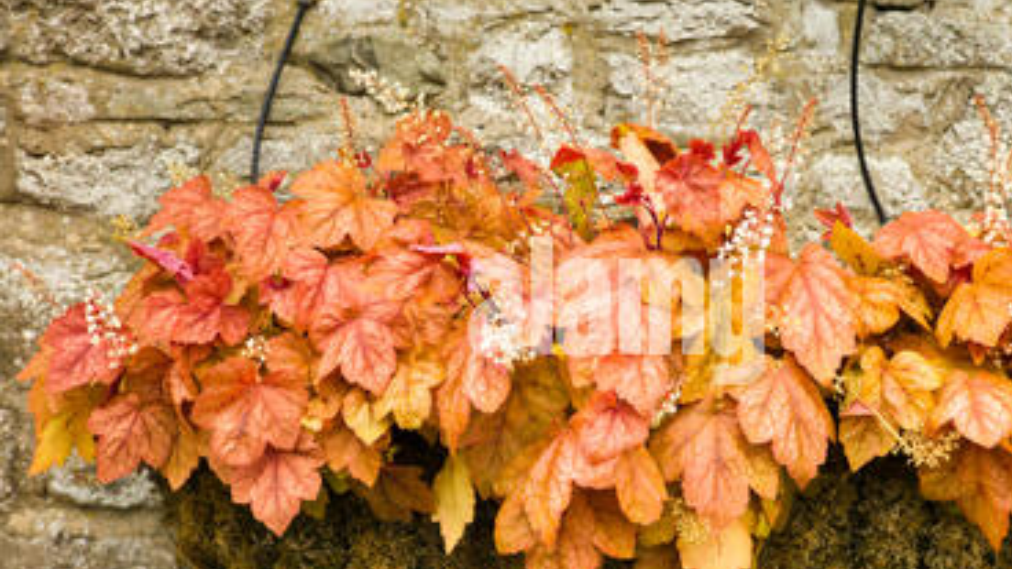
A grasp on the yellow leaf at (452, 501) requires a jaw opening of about 3 centimeters.
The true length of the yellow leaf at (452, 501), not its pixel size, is 7 centimeters.
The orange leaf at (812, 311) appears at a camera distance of 110 centimeters.
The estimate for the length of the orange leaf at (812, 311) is 10 centimeters.
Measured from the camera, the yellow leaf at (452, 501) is 113 centimeters away.
